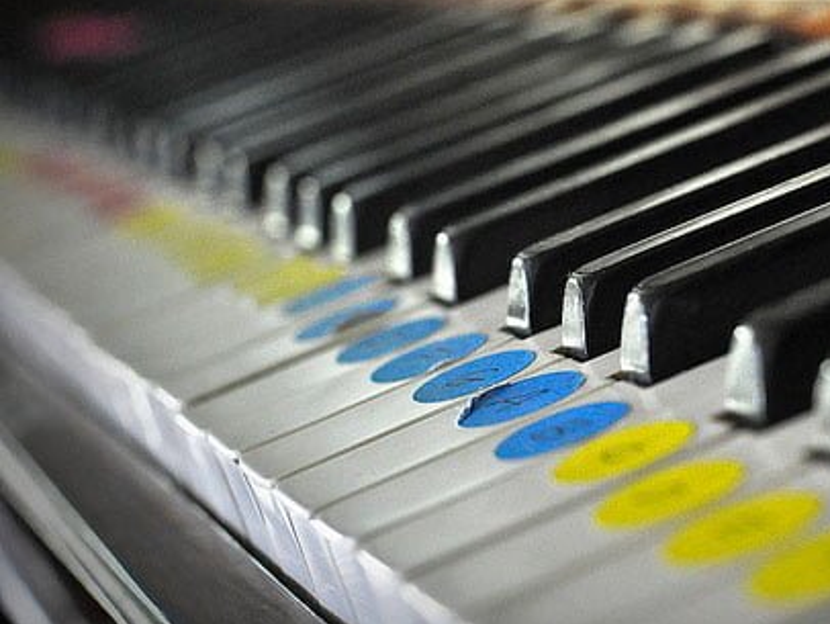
Question: how far away is the blue sticker seen at (561, 430) from the camera in this shot
(1) 357 mm
(2) 749 mm
Answer: 1

Question: Need the closer of point (704, 492) and point (802, 107) to the camera.
(1) point (704, 492)
(2) point (802, 107)
Answer: 1

Question: Estimate the real-world distance between the blue sticker seen at (561, 430) and point (704, 492).
(1) 13 mm
(2) 61 mm
(3) 22 mm
(4) 37 mm
Answer: 4

Question: Has point (669, 305) got more than 700 mm of space between it and the camera?
(1) Yes
(2) No
Answer: 2

